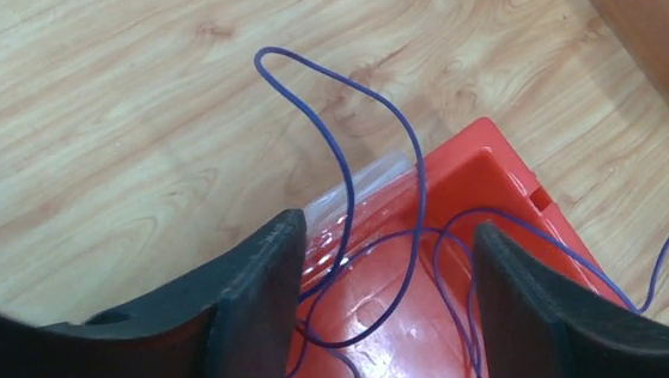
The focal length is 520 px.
**Question:** Which sits in front relative to the camera, the point at x=383, y=13 or the point at x=25, y=181?
**Answer:** the point at x=25, y=181

**Question:** Straight-line distance, the point at x=326, y=180 to the point at x=383, y=13 in cm?
**Answer:** around 9.5 cm

**Question:** distance camera the point at x=326, y=180
Give it in cm.
**Answer:** around 24.1 cm

**Question:** How far off is the point at x=546, y=66 from whoever took this picture in cm?
**Answer:** around 27.7 cm

**Question:** Is the point at x=184, y=177 out past 10 cm from the camera? (yes/no)
**Answer:** yes

**Question:** Estimate the camera's range to the point at x=79, y=233. Give it in cm.
**Answer:** around 21.8 cm

**Question:** Quick one: depth of the point at x=259, y=327 in cm?
**Answer:** around 10.9 cm

